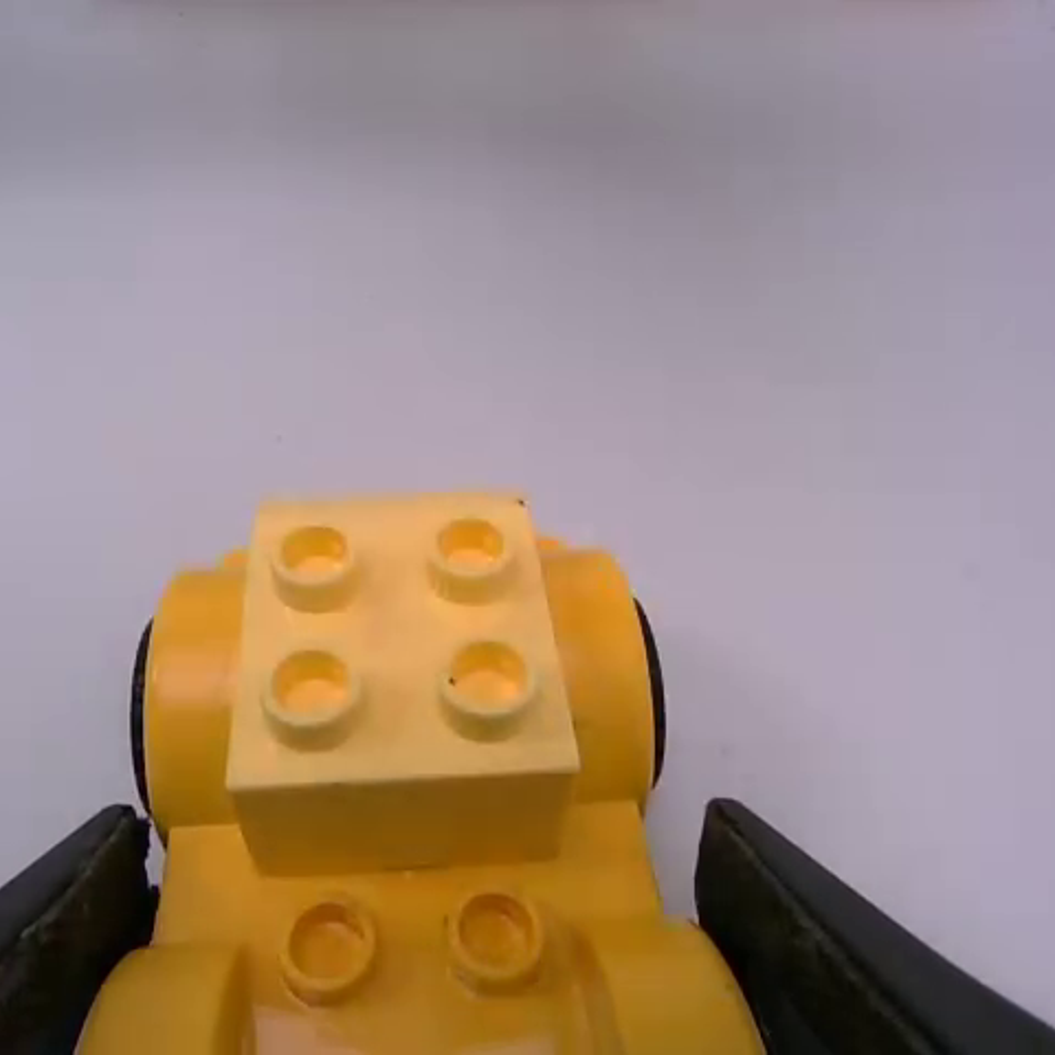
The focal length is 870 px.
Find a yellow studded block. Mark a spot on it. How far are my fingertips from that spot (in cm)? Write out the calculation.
Where the fingertips would meet: at (426, 853), depth ≈ 9.5 cm
Yellow studded block: at (405, 730), depth ≈ 7.7 cm
Forward = object depth - fingertip depth = 7.7 - 9.5 = -1.8 cm
Right of the fingertips ≈ -0.2 cm
Down from the fingertips ≈ -1.8 cm
Distance = √(forward² + right² + down²) = √((-1.8)² + (-0.2)² + (-1.8)²) = 2.6 cm
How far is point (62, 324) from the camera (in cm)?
18.4
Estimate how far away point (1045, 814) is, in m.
0.117
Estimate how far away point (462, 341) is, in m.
0.180
